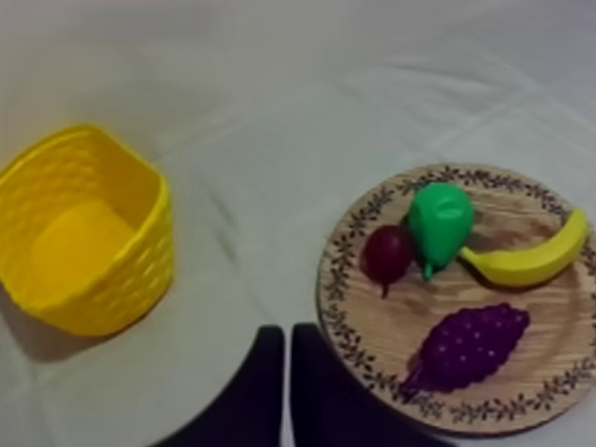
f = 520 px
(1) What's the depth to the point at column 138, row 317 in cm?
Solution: 53.2 cm.
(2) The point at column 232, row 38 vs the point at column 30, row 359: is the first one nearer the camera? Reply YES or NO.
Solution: NO.
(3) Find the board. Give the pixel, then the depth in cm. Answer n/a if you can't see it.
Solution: column 553, row 321, 47.6 cm
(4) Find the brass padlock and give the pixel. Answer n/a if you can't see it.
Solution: n/a
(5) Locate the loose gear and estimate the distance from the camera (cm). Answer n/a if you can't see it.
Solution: n/a
